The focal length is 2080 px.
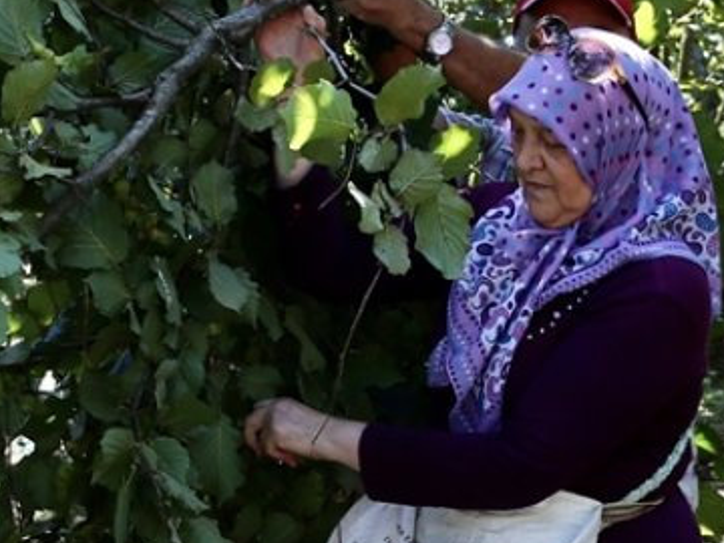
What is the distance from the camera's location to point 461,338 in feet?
8.18

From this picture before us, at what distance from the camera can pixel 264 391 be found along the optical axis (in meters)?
2.37

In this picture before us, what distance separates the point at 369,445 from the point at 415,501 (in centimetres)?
9

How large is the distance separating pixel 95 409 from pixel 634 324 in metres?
0.62

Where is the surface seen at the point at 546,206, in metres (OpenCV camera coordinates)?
(0.20, -0.07, 2.36)

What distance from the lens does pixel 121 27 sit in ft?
7.34

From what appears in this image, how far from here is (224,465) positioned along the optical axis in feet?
7.27

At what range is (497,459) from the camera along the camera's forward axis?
2.29 metres

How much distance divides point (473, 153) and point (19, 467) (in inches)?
22.7

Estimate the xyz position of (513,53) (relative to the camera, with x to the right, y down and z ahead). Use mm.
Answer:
(184, -265, 2596)

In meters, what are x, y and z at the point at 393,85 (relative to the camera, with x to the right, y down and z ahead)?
(0.03, -0.18, 2.00)

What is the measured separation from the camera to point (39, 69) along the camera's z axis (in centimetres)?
182

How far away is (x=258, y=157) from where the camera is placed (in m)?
2.38

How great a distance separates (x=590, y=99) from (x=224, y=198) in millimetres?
435

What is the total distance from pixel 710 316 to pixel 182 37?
68cm

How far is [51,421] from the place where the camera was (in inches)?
86.5

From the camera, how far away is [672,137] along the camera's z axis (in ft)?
7.94

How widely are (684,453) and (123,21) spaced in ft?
2.89
